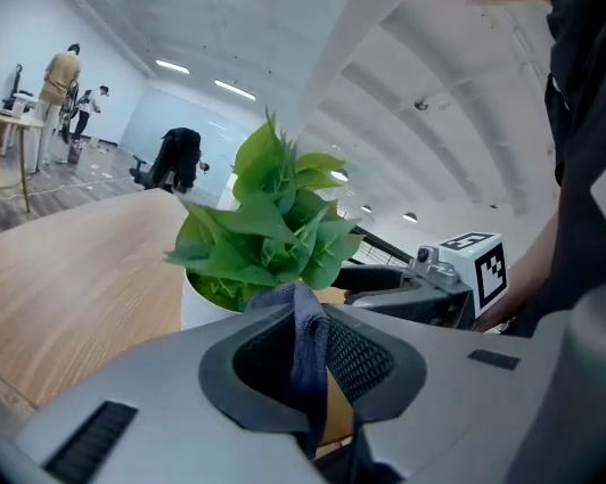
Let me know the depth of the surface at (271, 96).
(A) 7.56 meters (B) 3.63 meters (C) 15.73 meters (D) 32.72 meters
B

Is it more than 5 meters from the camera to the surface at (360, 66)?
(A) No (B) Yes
A

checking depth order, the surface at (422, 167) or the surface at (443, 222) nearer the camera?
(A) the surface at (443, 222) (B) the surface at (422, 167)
B

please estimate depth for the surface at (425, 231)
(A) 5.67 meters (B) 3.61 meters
A

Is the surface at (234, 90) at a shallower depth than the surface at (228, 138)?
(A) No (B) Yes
B

